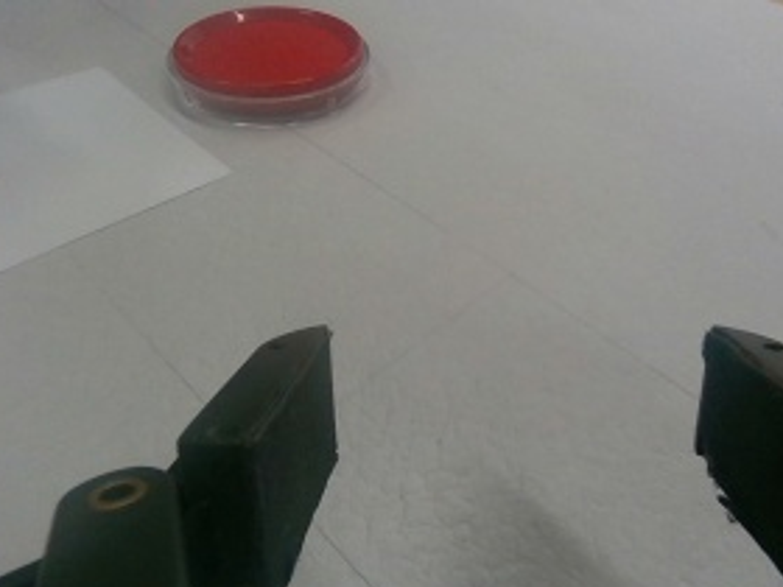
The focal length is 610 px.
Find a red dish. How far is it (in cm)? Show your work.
Position in the image: (269, 57)
Edges: (171, 62), (364, 62)
Span in the image = 364 − 171 = 193 px
Physical span ≈ 7.4 cm
Depth = focal length × physical span ÷ span in the image = 610 × 7.4 ÷ 193 = 23.4 cm
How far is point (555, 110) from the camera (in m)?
0.26
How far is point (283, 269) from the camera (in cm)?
18.3
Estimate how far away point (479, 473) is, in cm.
14.2
